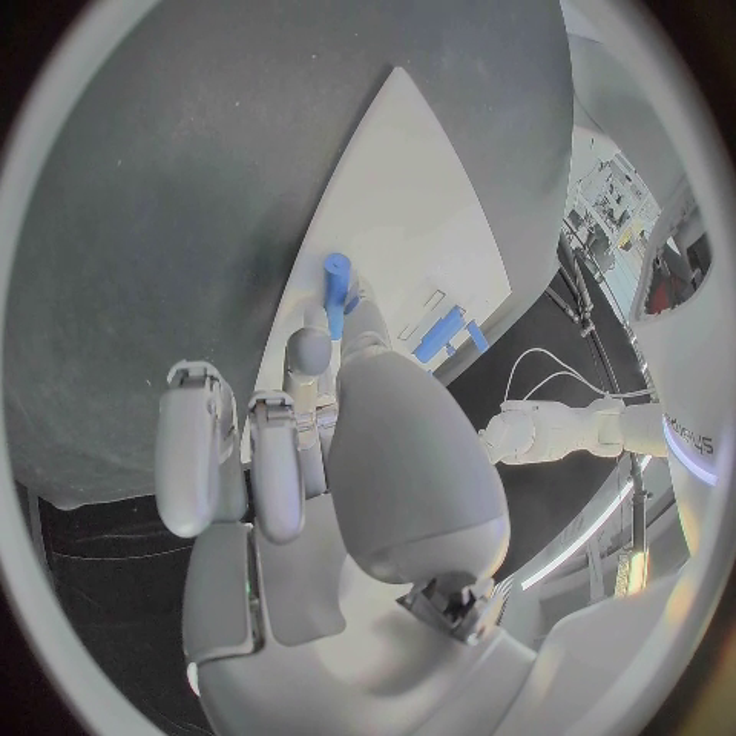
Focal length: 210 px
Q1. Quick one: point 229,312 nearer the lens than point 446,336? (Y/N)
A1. Y.

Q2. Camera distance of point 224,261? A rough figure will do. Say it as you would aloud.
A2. Three inches.

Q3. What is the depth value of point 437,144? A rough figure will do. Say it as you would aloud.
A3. Three inches.

